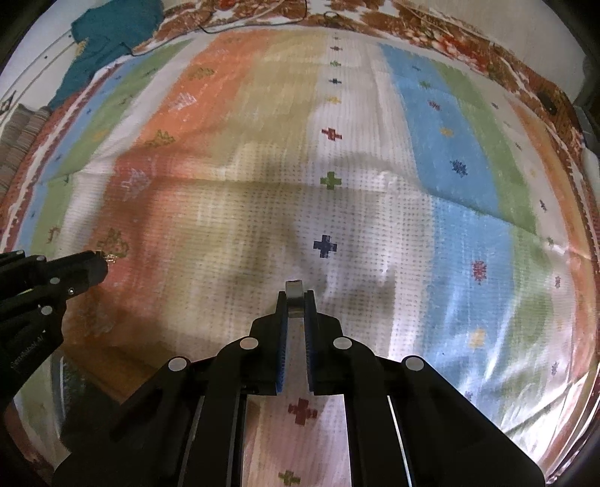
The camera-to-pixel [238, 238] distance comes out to 6.5 inches.
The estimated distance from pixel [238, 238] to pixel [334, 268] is 2.9 inches.
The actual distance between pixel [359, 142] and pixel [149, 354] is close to 10.1 inches.
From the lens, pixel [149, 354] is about 5.4 inches away.
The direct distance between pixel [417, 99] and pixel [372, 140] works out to 5.2 inches.
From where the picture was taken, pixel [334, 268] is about 6.2 inches away.
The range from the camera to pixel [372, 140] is 7.8 inches.
